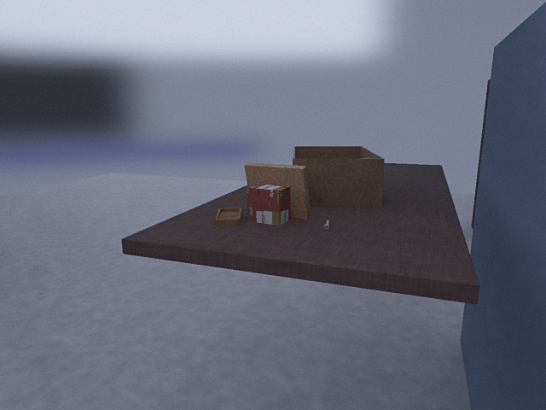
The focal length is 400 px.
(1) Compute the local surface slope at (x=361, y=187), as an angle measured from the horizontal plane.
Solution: 90 deg
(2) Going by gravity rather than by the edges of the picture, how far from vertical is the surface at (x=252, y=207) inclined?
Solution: 0 deg
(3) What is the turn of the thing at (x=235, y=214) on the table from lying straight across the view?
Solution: 88 deg
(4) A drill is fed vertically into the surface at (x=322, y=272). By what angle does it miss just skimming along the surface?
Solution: 0 deg
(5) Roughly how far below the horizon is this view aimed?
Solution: 13 deg
